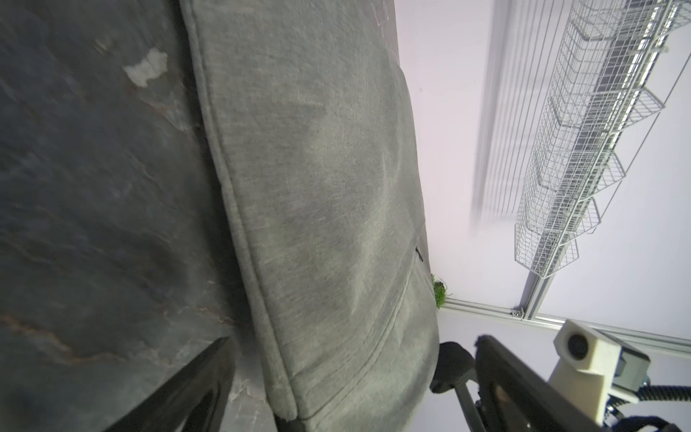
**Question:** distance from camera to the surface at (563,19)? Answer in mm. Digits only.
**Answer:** 404

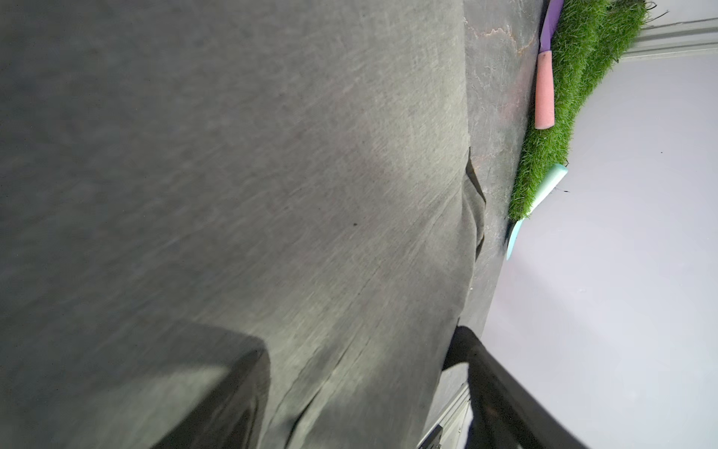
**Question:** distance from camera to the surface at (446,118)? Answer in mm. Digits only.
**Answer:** 144

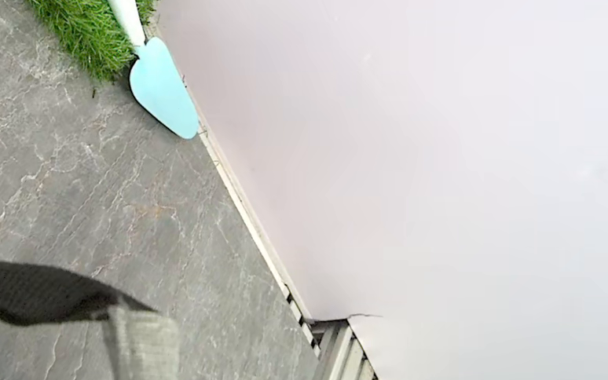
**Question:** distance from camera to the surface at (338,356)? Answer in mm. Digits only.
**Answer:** 651

